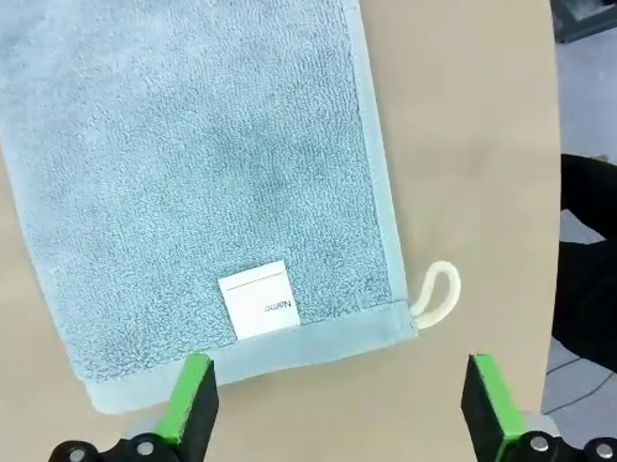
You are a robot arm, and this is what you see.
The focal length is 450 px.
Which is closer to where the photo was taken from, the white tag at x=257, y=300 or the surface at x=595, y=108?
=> the white tag at x=257, y=300
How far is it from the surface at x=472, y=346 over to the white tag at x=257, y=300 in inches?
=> 4.8 in
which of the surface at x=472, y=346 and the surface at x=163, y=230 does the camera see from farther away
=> the surface at x=472, y=346
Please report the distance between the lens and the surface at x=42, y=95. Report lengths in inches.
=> 6.8 in
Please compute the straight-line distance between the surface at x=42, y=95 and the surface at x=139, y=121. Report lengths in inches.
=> 2.0 in
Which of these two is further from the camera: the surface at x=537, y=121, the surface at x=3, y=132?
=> the surface at x=537, y=121
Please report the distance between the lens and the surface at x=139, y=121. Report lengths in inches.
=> 7.2 in
